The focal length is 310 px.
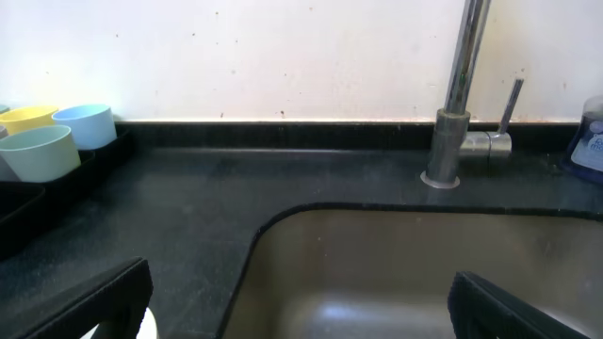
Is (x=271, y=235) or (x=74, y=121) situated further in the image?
(x=74, y=121)

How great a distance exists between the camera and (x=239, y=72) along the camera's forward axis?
0.46 metres

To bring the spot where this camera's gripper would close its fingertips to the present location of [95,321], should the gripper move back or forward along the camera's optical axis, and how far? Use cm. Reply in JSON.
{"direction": "back", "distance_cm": 2.6}

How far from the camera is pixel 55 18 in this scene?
452 millimetres

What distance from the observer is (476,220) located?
14.22 inches

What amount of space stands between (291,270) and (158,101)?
34.6 cm

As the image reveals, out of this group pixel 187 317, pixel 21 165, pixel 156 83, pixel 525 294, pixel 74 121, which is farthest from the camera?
pixel 156 83

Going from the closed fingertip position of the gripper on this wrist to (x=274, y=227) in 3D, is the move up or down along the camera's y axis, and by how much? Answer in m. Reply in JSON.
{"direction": "down", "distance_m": 0.028}

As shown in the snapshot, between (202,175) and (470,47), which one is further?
(202,175)

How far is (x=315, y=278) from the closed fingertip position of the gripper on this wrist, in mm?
304

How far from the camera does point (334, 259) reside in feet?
1.29

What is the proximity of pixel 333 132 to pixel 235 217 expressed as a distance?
20.8cm

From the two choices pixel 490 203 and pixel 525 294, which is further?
pixel 525 294

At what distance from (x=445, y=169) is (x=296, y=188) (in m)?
0.19

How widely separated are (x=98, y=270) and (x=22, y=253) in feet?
0.33

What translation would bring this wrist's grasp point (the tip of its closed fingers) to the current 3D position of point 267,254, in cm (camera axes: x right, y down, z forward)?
(-3.7, 5.6, 24.3)

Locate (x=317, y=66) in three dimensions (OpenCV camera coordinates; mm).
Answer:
(25, -154, 448)

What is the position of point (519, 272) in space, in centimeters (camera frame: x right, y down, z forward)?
(27.3, 12.4, 38.0)

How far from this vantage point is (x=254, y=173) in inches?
17.35

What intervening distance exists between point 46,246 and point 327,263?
1.038 ft

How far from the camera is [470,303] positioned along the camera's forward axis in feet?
0.28

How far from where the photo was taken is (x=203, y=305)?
0.26 m

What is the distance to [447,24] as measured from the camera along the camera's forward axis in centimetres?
40.4

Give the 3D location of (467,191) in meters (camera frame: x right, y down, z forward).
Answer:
(0.209, 0.024, 0.384)

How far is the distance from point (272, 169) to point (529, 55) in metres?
0.39

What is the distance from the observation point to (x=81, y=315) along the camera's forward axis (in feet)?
0.22

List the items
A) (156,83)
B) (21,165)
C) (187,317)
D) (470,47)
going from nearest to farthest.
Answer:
(187,317), (470,47), (21,165), (156,83)
